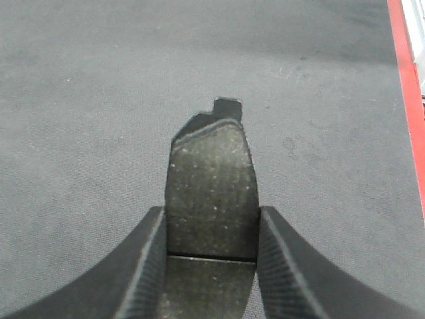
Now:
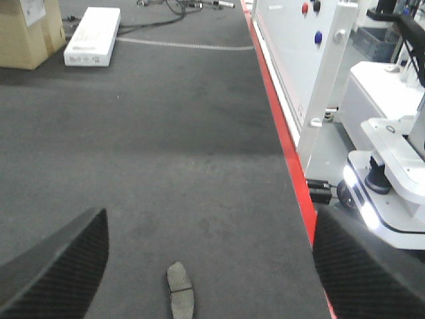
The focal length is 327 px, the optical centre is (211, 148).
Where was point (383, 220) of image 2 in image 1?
out of view
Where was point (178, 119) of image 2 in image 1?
[267, 12]
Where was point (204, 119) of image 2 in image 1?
[299, 13]
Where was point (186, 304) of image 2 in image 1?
hidden
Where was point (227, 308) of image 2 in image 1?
[309, 238]
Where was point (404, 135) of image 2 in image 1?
out of view
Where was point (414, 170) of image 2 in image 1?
out of view
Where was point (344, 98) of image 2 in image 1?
out of view
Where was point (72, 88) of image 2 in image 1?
out of view
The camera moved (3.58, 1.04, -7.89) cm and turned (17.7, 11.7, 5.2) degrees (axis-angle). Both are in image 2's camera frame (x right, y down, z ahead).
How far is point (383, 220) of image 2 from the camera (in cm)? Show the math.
Same point in image 1: out of view, so can't triangulate
Estimated depth ≈ 127.2 cm
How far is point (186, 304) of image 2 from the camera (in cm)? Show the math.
Same point in image 1: hidden, so can't triangulate
Estimated depth ≈ 46.3 cm
